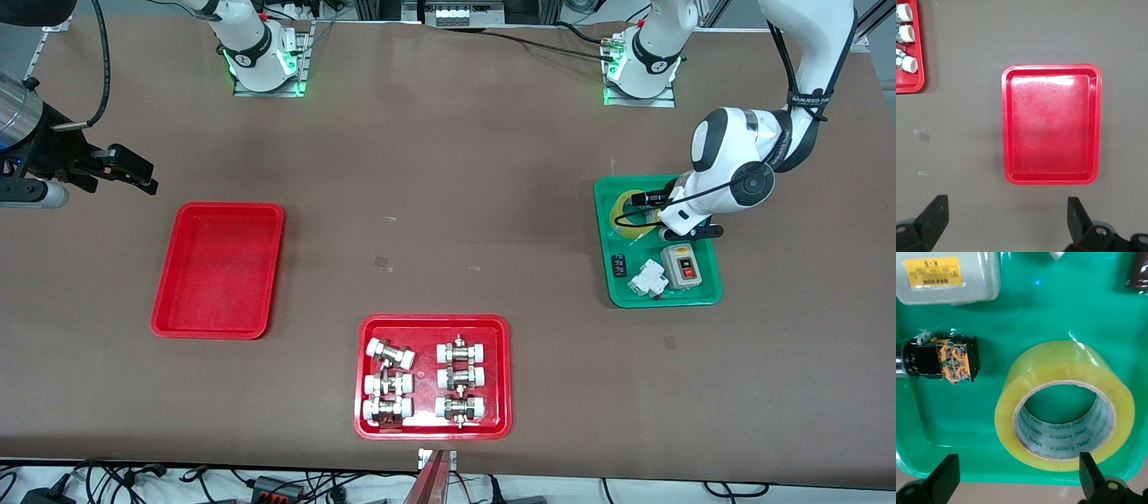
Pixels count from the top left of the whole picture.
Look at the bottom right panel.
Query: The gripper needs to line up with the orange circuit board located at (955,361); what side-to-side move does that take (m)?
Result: left 0.051 metres
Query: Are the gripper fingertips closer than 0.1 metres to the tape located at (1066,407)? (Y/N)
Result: Y
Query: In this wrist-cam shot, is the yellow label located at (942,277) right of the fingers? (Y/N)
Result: N
